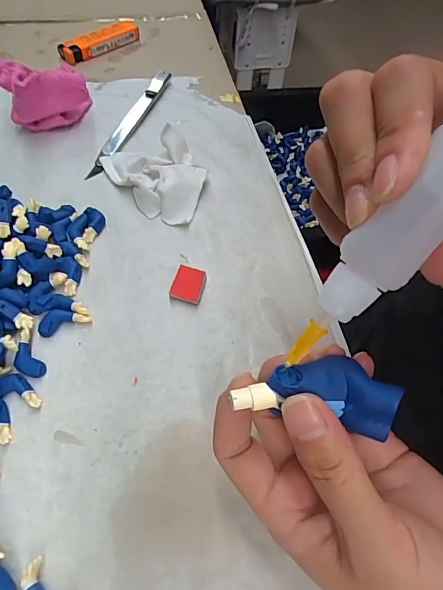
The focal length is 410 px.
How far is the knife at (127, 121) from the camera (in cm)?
33.1
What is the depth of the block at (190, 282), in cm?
24.9
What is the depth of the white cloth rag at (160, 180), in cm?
29.1
